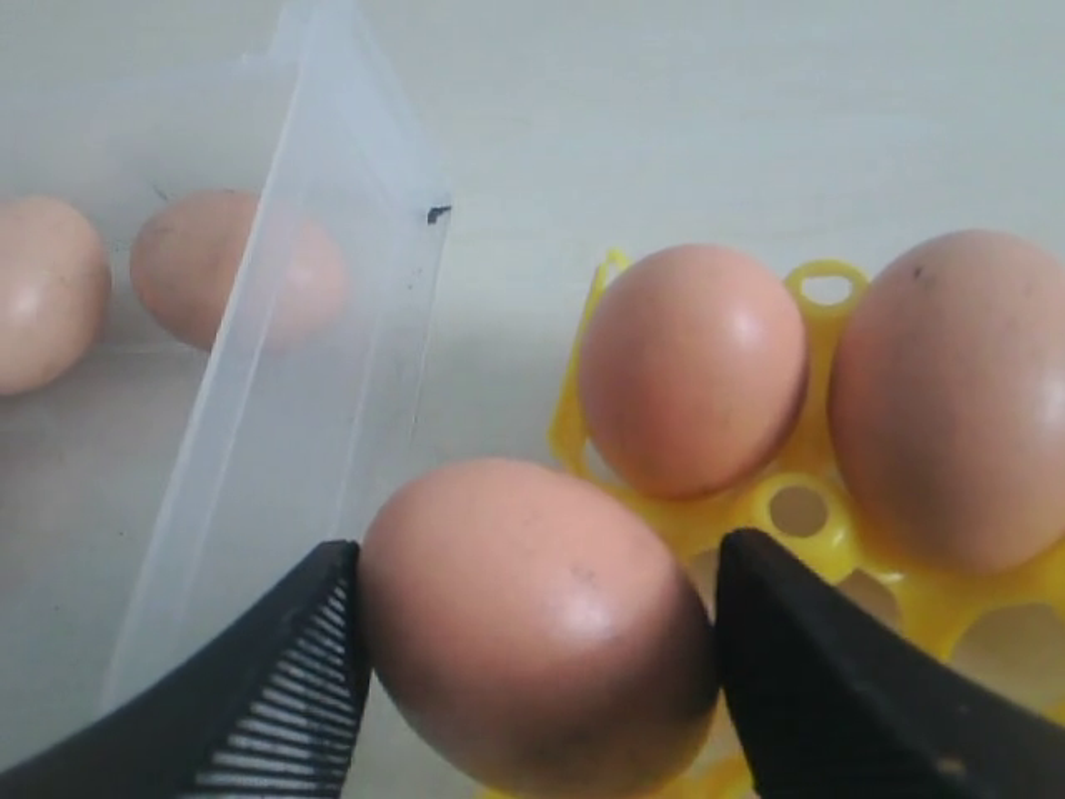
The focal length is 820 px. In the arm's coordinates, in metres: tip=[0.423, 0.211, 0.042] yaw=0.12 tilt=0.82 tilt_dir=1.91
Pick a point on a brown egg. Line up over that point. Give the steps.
Brown egg: pixel (533, 640)
Going straight down, the gripper lands at: (540, 598)
Error right in the picture: about 0.003 m
Error up in the picture: about -0.008 m
Picture right, in the arm's axes = (cos(yaw), sin(yaw)) = (cos(0.12), sin(0.12)) = (0.993, 0.120)
Picture up, in the arm's axes = (-sin(yaw), cos(yaw)) = (-0.120, 0.993)
Move = error right * picture right + error up * picture up = 0.003 * (0.993, 0.120) + (-0.008) * (-0.120, 0.993) = (0.004, -0.008) m
Goal = tip + move = (0.423, 0.211) + (0.004, -0.008) = (0.427, 0.203) m
Length of the move = sqrt(0.004^2 + (-0.008)^2) = 0.009 m
Lined up already (within 0.02 m)? 0.009 < 0.02, so yes
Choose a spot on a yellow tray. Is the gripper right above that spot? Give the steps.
Yellow tray: pixel (802, 508)
Going straight down, the gripper lands at: (540, 598)
Error right in the picture: about 0.040 m
Error up in the picture: about 0.017 m
Picture right, in the arm's axes = (cos(yaw), sin(yaw)) = (cos(0.12), sin(0.12)) = (0.993, 0.120)
Picture up, in the arm's axes = (-sin(yaw), cos(yaw)) = (-0.120, 0.993)
Move = error right * picture right + error up * picture up = 0.040 * (0.993, 0.120) + 0.017 * (-0.120, 0.993) = (0.038, 0.022) m
Goal = tip + move = (0.423, 0.211) + (0.038, 0.022) = (0.461, 0.233) m
Length of the move = sqrt(0.038^2 + 0.022^2) = 0.044 m
Lined up (within 0.02 m)? 0.044 >= 0.02, so no
